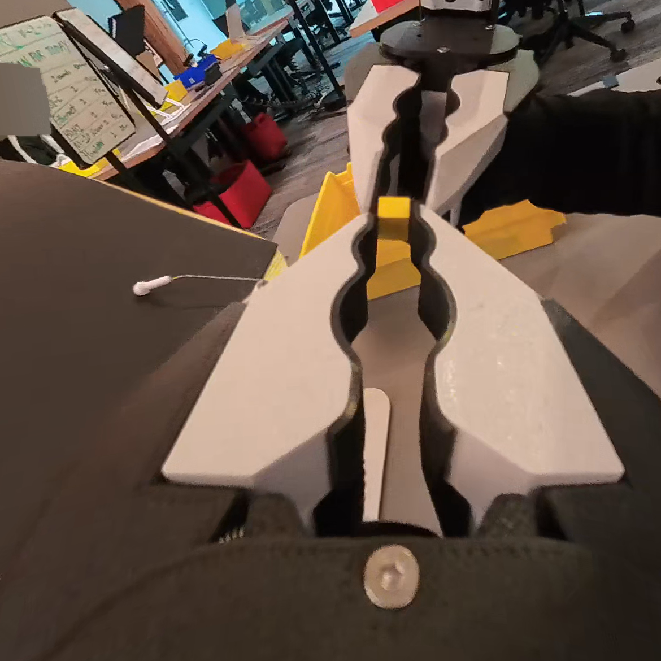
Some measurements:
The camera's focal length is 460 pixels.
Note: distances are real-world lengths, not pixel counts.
Distance of pixel (40, 46) relative to pixel (434, 360)? Answer in a sentence. -> My estimate is 142.3 centimeters.
Check if pixel (144, 320) is closer to camera than pixel (323, 384). Reply YES or NO. -> NO
Pixel (142, 329) and pixel (270, 318): distance? Tell me briefly. -> roughly 28.0 centimeters
How far is pixel (40, 46) beyond pixel (270, 318) as seen from the camera? Answer in a sentence. -> That's about 101.4 centimeters.
